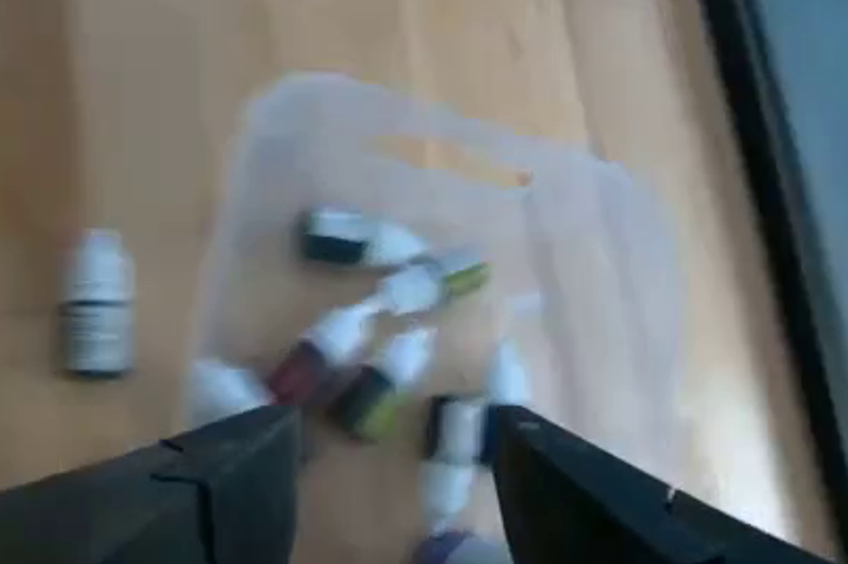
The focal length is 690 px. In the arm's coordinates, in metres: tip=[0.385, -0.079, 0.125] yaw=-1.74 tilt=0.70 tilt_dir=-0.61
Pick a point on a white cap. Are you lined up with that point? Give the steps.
White cap: at (400, 362)
Spot straight below the gripper: (242, 469)
Offset right in the image ~ 0.057 m
Offset up in the image ~ 0.039 m
Image right, in the arm's axes = (cos(yaw), sin(yaw)) = (cos(-1.74), sin(-1.74)) = (-0.168, -0.986)
Image up, in the arm's axes = (-sin(yaw), cos(yaw)) = (0.986, -0.168)
Move = offset right * image right + offset up * image up = 0.057 * (-0.168, -0.986) + 0.039 * (0.986, -0.168) = (0.029, -0.063) m
Target = tip + move = (0.385, -0.079) + (0.029, -0.063) = (0.414, -0.142) m
Length of the move = sqrt(0.029**2 + (-0.063)**2) = 0.069 m
Lined up (within 0.02 m)? 0.069 >= 0.02, so no
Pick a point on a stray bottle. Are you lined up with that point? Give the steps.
Stray bottle: at (343, 237)
Spot straight below the gripper: (242, 469)
Offset right in the image ~ 0.030 m
Offset up in the image ~ 0.080 m
Image right, in the arm's axes = (cos(yaw), sin(yaw)) = (cos(-1.74), sin(-1.74)) = (-0.168, -0.986)
Image up, in the arm's axes = (-sin(yaw), cos(yaw)) = (0.986, -0.168)
Move = offset right * image right + offset up * image up = 0.030 * (-0.168, -0.986) + 0.080 * (0.986, -0.168) = (0.074, -0.043) m
Target = tip + move = (0.385, -0.079) + (0.074, -0.043) = (0.459, -0.122) m
Length of the move = sqrt(0.074**2 + (-0.043)**2) = 0.086 m
Lined up (within 0.02 m)? 0.086 >= 0.02, so no
